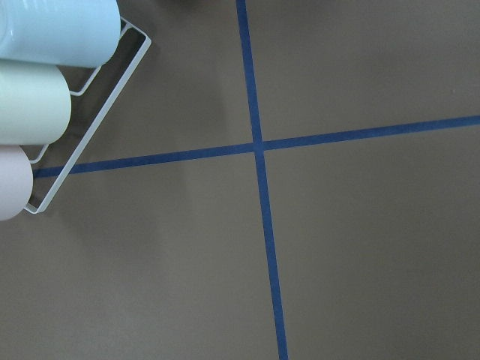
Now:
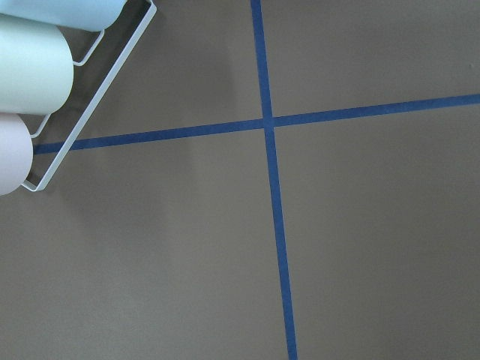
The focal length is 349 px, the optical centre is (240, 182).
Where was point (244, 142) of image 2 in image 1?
[235, 165]
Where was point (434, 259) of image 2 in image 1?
[421, 276]
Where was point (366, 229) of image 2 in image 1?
[354, 248]
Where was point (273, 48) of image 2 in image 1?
[262, 76]
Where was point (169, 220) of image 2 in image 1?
[164, 240]
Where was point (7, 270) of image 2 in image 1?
[9, 289]
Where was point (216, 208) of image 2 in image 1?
[209, 229]
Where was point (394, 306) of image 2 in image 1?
[383, 323]
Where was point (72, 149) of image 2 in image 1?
[71, 173]
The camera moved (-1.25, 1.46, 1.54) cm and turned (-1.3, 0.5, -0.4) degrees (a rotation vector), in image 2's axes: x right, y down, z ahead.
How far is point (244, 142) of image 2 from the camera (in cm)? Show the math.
In image 1: (235, 165)
Lens distortion: small
Corrected for the turn = (235, 165) rotated by (1.3, -0.5, 0.4) degrees = (232, 157)
Shift in y = 157 − 142 = 15 px
Pixels from centre = 157 − 182 = -25 px
Depth = (focal length × move down − pixels from centre × move ahead) / shift = (349 × 1.46 − (-25) × 1.54) / 15 = (509.54 − (-38.5)) / 15 = 548.04 / 15 = 36.5 cm
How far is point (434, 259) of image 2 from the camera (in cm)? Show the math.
In image 1: (421, 276)
Lens distortion: small
Corrected for the turn = (421, 276) rotated by (1.3, -0.5, 0.4) degrees = (415, 268)
Shift in x = 415 − 434 = -19 px
Pixels from centre = 415 − 240 = 175 px
Depth = (focal length × move right − pixels from centre × move ahead) / shift = (349 × (-1.25) − 175 × 1.54) / (-19) = (-436.25 − 269.5) / (-19) = -705.75 / (-19) = 37.1 cm
